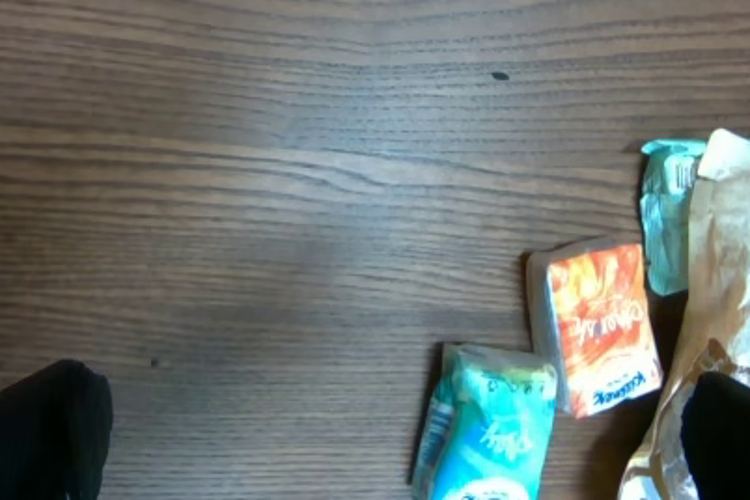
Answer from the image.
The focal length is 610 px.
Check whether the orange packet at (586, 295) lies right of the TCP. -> yes
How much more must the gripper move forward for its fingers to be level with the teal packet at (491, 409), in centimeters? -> 11.8 centimeters in the pointing direction.
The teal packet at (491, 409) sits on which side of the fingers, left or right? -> Confirmed: right.
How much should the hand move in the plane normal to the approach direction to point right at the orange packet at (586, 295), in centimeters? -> You'd move 8.9 centimeters right and 9.5 centimeters down.
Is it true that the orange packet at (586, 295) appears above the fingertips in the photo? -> Yes.
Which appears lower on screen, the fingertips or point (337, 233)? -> In the shot, the fingertips appear lower than point (337, 233).
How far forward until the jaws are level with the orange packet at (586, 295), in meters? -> Something like 0.155 meters.
